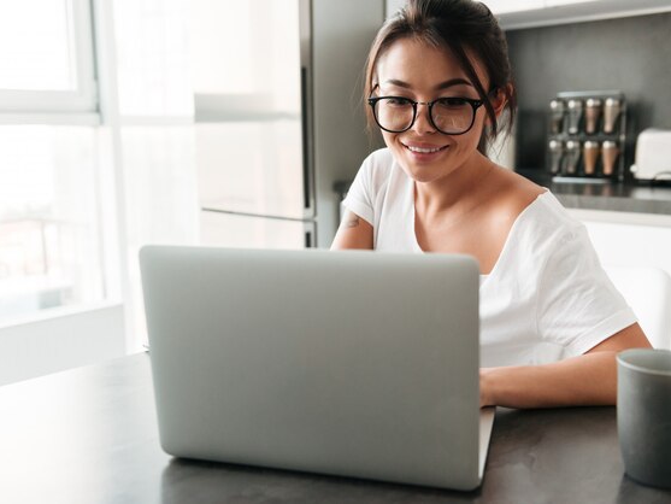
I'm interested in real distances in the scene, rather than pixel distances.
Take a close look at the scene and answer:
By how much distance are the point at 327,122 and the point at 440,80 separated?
5.81ft

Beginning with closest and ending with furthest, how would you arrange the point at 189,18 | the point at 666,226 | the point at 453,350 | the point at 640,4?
the point at 453,350 → the point at 666,226 → the point at 640,4 → the point at 189,18

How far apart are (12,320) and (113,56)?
1.16 m

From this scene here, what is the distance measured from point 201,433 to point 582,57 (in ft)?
8.48

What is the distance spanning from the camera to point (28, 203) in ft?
9.77

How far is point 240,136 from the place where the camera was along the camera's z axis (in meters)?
2.94

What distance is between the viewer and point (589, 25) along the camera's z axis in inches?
112

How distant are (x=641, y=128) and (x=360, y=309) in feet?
8.07

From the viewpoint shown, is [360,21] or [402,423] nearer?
[402,423]

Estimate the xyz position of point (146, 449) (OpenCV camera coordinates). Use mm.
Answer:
(-199, 207, 781)

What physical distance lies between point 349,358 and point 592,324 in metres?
0.40

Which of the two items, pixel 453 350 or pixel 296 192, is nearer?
pixel 453 350

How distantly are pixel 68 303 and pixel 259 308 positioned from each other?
9.03 ft

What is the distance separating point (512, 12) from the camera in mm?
2681

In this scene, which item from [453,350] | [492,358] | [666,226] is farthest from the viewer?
[666,226]

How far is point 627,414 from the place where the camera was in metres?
0.68

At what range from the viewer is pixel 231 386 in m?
0.71

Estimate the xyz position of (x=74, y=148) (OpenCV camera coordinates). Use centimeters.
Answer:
(-111, -44, 315)

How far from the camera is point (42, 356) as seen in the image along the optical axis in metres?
2.83

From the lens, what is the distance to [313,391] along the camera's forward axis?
68cm

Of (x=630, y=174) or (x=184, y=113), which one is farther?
(x=184, y=113)

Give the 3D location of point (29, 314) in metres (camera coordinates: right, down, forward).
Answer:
(-1.20, 0.24, 2.92)

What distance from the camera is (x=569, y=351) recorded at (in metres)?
0.99
